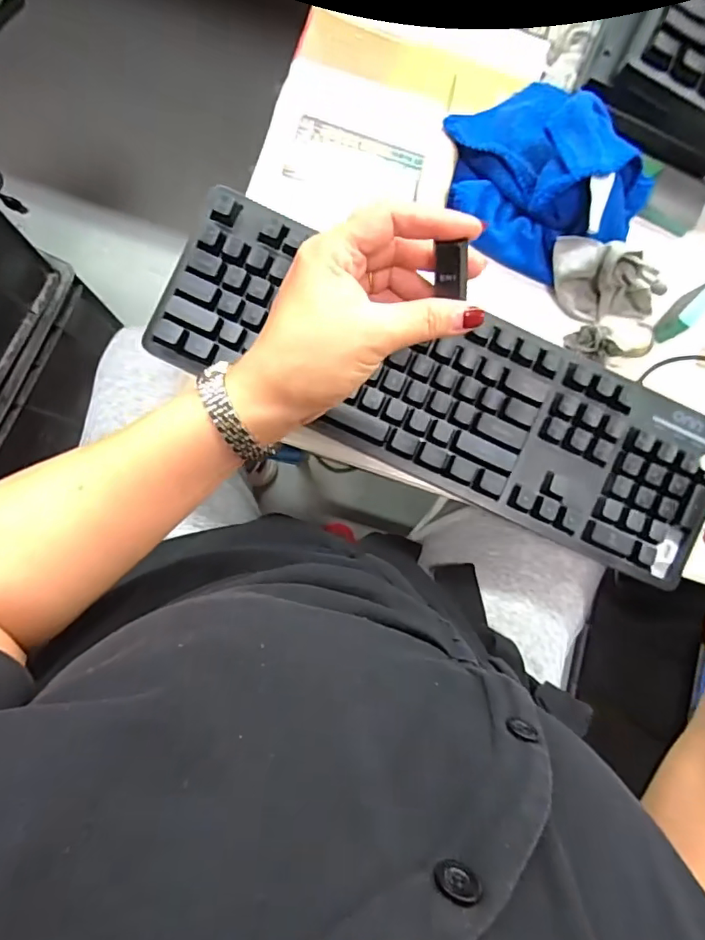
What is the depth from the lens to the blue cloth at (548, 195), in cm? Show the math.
Edges: (448, 116), (551, 285)
Actual span parallel to the image plane ~ 15.0 cm
Span in the image = sqrt((551 - 448)**2 + (285 - 116)**2) = 198 px
Focal length ~ 530 px
Distance from the camera = focal length * actual span / span in the image = 530 * 15.0 / 198 = 40.2 cm
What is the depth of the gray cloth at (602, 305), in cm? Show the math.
Edges: (610, 242), (609, 358)
Actual span parallel to the image plane ~ 8.8 cm
Span in the image = sqrt((610 - 609)**2 + (358 - 242)**2) = 116 px
Distance from the camera = focal length * actual span / span in the image = 530 * 8.8 / 116 = 40.2 cm
